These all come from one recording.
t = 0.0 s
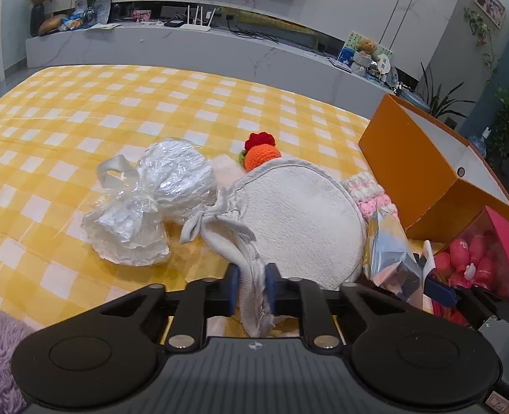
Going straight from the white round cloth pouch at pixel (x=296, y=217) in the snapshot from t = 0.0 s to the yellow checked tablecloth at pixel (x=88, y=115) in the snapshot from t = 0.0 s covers thirty-three centimetres.
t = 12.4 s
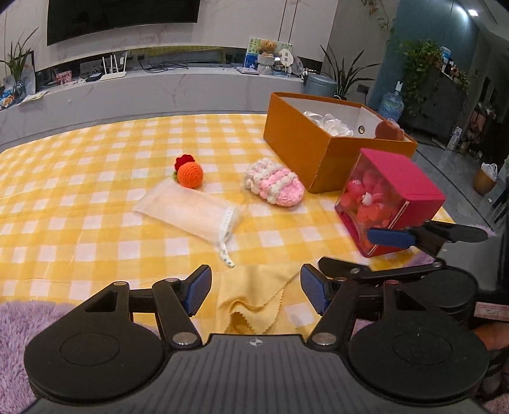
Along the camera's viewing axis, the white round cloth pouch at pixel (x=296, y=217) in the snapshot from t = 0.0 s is twenty centimetres out.
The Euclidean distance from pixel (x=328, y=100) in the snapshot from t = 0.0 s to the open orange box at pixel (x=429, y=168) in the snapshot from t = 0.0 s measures one hundred fifty centimetres.
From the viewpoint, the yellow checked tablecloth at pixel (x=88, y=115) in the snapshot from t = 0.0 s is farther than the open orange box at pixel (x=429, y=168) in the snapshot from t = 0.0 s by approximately four centimetres.
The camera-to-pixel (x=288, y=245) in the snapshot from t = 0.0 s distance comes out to eighteen centimetres.
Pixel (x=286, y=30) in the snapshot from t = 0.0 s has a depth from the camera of one hundred forty-three centimetres.
